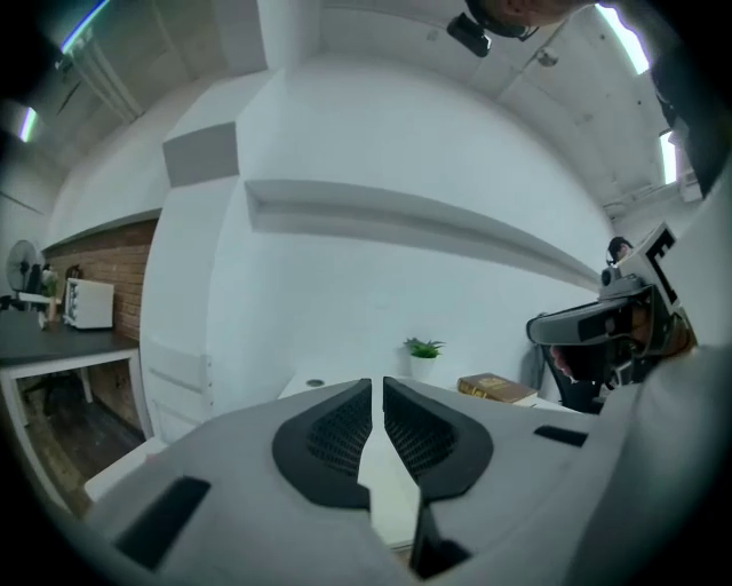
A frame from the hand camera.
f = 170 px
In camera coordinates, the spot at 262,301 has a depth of 25.5 inches.
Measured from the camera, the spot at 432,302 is 30.4 inches away.
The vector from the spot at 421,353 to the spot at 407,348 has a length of 3.0 inches.
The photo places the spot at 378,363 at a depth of 27.8 inches.
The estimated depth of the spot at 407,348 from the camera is 28.8 inches.
